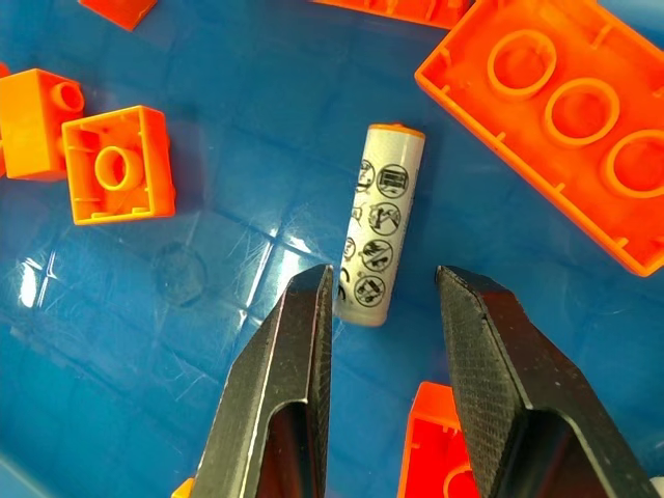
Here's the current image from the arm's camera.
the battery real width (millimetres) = 15
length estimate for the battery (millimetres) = 50
